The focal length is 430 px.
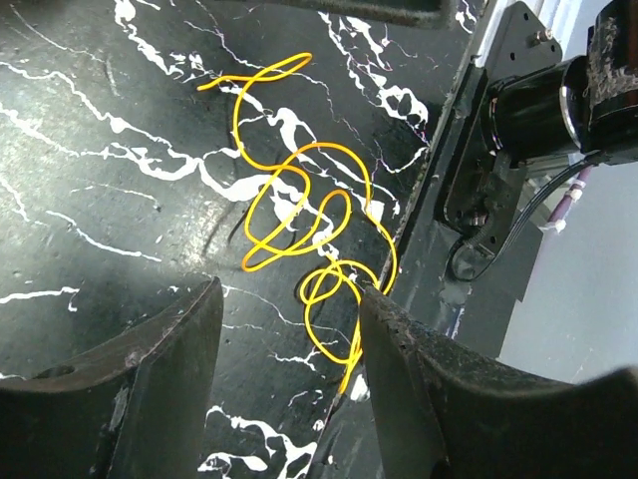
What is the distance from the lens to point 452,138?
315mm

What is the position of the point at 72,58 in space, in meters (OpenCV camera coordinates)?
(-0.113, -0.083, 0.190)

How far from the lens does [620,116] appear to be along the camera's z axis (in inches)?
9.44

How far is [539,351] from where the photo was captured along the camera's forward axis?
0.366 m

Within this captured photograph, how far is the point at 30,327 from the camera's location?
17.8 cm

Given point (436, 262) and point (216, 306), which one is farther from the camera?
point (436, 262)

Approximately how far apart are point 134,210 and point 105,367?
0.466ft

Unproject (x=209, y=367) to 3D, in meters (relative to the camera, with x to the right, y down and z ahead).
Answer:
(-0.033, 0.039, 0.127)

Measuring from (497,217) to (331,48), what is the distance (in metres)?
0.172

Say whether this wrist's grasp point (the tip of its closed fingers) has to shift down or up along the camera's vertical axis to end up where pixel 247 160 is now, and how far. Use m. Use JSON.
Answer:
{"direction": "up", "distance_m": 0.061}

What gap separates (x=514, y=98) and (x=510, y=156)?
0.140 feet

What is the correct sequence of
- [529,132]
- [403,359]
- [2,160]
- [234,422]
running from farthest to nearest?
[529,132] > [234,422] > [2,160] > [403,359]

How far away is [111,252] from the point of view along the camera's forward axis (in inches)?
7.75

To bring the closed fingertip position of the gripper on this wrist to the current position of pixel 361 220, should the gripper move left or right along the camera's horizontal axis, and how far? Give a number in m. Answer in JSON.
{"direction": "right", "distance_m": 0.037}

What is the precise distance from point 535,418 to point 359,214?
229 millimetres

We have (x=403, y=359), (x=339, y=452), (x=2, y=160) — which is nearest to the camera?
(x=403, y=359)

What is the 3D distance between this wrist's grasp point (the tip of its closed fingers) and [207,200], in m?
0.095

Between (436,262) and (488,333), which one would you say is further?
(488,333)

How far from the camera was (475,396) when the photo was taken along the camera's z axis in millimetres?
56

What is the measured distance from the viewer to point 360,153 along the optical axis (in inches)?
10.81

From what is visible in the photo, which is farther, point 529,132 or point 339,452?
point 529,132

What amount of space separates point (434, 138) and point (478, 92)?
0.055 meters

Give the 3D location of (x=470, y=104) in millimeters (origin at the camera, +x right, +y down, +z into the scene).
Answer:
(110, -99, 323)

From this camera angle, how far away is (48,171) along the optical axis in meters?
0.184

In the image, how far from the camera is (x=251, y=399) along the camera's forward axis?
0.231 metres

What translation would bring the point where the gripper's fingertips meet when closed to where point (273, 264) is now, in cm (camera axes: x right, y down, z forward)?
(-1.4, -0.5, 9.2)

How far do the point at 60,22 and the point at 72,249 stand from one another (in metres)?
0.103
